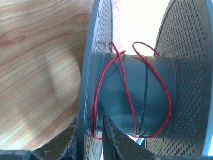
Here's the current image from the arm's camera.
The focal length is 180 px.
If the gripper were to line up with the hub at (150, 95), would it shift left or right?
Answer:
Right
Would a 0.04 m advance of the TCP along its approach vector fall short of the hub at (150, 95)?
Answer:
Nope
